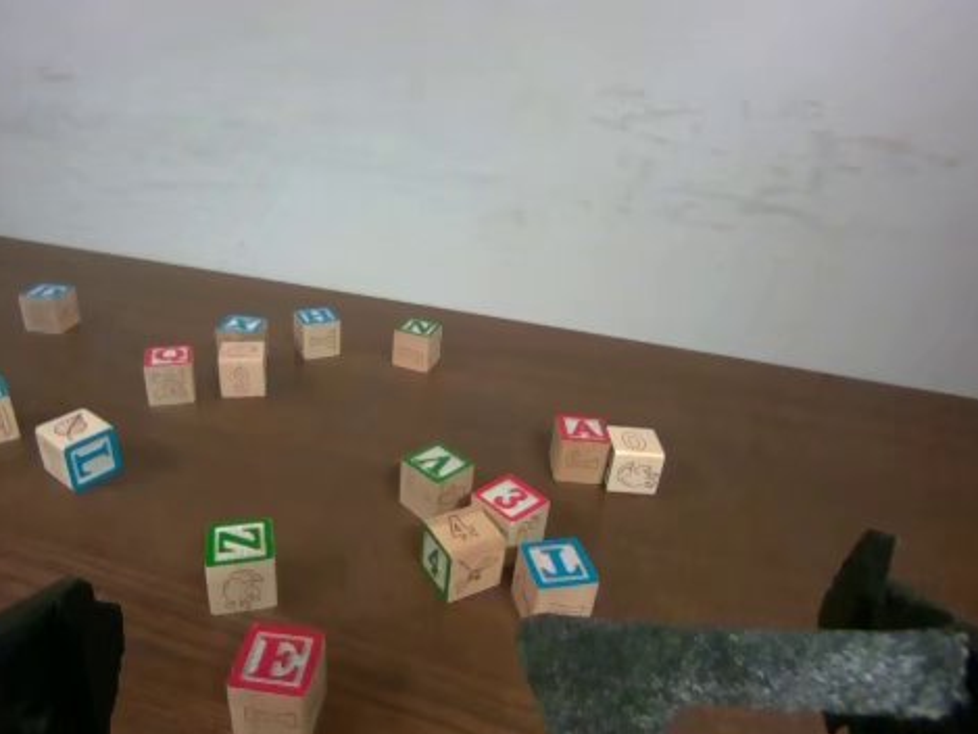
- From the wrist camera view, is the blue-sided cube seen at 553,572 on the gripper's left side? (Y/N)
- N
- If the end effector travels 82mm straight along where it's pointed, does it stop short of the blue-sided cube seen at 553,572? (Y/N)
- Y
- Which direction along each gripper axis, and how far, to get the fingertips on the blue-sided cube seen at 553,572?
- right: 52mm / down: 141mm / forward: 173mm
